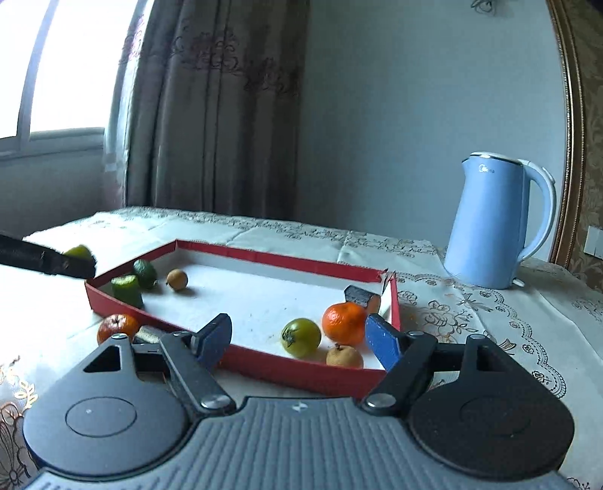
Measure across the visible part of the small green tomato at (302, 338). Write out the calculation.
True span ~ 3.2 cm
Endpoints: (283, 328), (317, 347)
Span in pixels = sqrt((317 - 283)**2 + (347 - 328)**2) = 39 px
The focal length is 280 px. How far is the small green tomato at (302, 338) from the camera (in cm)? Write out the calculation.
Depth = focal length * true span / span in pixels = 280 * 3.2 / 39 = 23.0 cm
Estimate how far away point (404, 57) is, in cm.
96.5
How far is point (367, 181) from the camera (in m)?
1.19
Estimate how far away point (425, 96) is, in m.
0.96
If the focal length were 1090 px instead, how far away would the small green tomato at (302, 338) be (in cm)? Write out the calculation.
Depth = focal length * true span / span in pixels = 1090 * 3.2 / 39 = 89.4 cm
